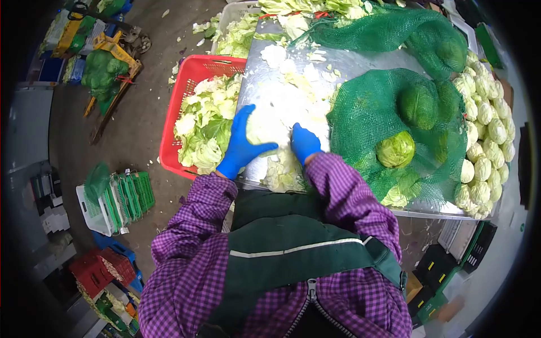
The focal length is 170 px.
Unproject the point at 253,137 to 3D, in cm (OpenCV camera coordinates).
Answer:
(-3.5, -7.0, 40.5)

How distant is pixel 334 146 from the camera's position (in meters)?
0.473

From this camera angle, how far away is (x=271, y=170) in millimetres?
523

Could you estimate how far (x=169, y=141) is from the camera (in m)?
0.784

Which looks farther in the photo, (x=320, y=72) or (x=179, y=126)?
(x=179, y=126)

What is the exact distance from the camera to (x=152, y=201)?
1.471 metres

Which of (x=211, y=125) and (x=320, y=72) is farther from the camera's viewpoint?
(x=211, y=125)

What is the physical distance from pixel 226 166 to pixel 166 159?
1.967 feet

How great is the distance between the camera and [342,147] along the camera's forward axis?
440 mm

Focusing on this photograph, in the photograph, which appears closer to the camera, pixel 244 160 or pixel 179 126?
pixel 244 160

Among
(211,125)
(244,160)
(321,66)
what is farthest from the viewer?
(211,125)

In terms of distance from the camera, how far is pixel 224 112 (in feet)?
2.368

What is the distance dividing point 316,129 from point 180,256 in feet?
1.557

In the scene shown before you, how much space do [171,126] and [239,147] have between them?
591 mm

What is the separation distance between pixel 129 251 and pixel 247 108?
8.850 ft

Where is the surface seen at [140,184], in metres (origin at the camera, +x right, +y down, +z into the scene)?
(-1.192, 0.163, 1.281)

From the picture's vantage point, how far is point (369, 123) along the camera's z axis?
380 mm

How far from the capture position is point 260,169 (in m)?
0.559

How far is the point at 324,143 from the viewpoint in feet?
1.637

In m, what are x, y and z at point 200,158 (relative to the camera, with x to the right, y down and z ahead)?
(-0.290, -0.037, 0.702)

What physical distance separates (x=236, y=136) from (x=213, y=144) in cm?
31.1

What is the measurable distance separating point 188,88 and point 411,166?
1.086 metres

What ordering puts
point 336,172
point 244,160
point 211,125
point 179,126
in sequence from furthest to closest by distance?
point 179,126
point 211,125
point 244,160
point 336,172
